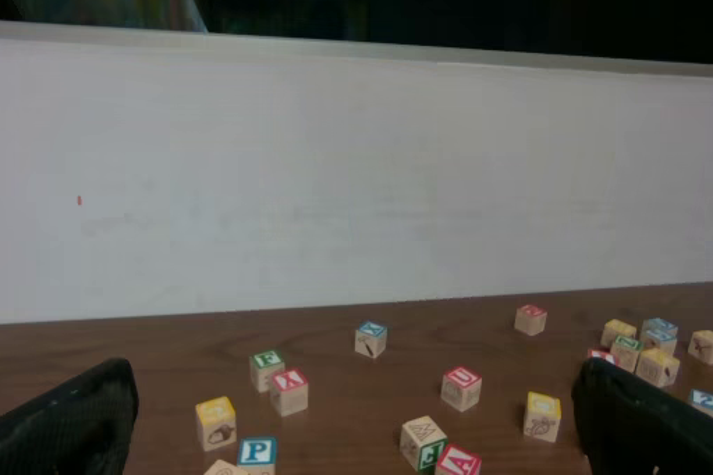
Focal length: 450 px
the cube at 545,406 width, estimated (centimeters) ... 3.1
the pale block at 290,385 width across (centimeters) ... 3.8
